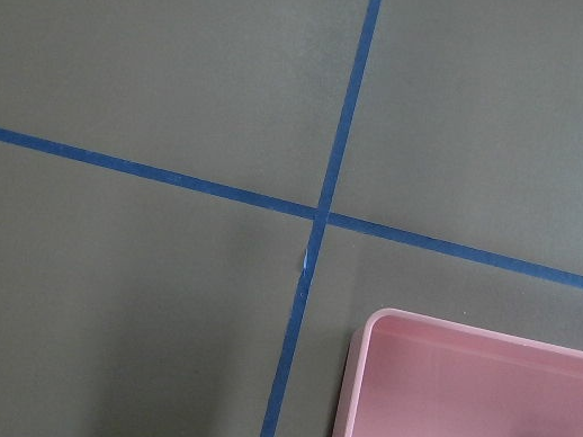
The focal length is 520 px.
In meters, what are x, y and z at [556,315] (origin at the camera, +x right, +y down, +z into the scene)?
(0.207, 0.076, 0.402)

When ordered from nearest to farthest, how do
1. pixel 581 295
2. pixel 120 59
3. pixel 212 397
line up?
pixel 212 397 → pixel 581 295 → pixel 120 59

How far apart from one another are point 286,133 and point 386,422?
0.775 ft

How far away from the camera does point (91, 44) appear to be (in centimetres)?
43.4

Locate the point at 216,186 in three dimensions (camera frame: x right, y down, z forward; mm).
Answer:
(-59, -25, 413)

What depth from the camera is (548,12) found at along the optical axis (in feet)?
1.498

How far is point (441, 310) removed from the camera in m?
0.400

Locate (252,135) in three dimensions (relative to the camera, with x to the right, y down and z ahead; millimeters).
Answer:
(-31, -67, 423)

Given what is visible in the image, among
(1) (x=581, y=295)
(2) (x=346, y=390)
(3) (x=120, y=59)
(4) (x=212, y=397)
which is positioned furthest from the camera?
(3) (x=120, y=59)

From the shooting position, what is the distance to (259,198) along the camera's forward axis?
41.2cm

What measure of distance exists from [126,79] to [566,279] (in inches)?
15.29

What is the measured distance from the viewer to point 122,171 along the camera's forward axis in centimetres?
41.2

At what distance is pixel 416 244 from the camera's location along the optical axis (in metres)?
0.409

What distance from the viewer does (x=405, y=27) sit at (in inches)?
17.64

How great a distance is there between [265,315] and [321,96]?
0.185m

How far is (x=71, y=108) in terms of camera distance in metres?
0.422

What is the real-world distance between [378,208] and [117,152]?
212mm

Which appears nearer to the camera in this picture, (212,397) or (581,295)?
(212,397)

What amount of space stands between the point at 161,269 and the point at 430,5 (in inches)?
12.56

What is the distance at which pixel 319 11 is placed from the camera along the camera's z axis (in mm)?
448

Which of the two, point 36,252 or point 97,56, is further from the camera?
point 97,56

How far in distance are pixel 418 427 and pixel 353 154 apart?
0.215 metres

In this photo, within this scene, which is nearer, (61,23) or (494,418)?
(494,418)
